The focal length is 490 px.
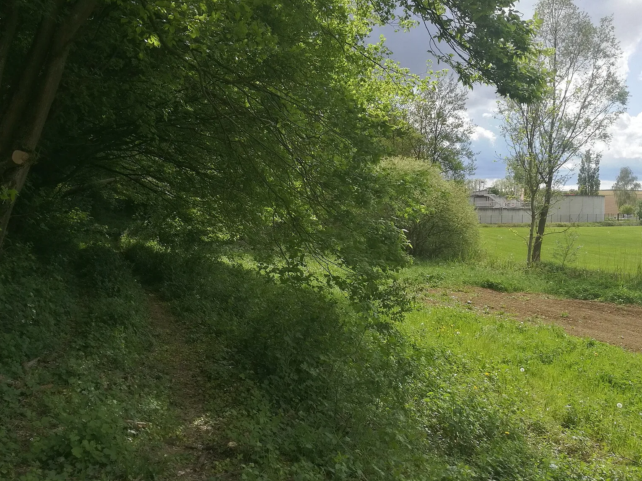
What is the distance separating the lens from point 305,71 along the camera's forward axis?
6.28 metres

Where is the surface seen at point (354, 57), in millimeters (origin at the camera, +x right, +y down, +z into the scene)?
(548, -2994, 7967)

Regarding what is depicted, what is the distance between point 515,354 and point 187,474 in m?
7.40

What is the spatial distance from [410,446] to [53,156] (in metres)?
7.11

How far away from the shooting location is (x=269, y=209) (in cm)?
730

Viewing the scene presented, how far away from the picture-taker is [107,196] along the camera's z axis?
11.2m

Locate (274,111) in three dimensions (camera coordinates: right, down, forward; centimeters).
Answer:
(-56, -155, 586)

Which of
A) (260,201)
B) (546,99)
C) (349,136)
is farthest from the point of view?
(546,99)

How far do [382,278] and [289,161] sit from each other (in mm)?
1926

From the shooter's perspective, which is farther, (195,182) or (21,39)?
(195,182)

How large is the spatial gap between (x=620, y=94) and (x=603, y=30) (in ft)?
9.71

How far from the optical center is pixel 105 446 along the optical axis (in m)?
3.85

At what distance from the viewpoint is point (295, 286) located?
20.7 feet

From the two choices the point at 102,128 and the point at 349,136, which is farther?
the point at 102,128

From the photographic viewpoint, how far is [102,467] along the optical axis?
3.67 metres

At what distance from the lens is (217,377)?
600 centimetres

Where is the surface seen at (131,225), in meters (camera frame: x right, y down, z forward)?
(-4.86, -0.38, 12.48)

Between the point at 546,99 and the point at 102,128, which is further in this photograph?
the point at 546,99

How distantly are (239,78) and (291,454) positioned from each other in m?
4.15

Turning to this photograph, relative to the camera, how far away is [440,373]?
25.7 feet

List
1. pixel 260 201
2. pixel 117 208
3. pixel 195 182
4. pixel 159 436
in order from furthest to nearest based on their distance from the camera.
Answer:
pixel 117 208
pixel 195 182
pixel 260 201
pixel 159 436

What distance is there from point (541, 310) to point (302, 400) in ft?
38.4

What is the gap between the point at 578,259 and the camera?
26.1m
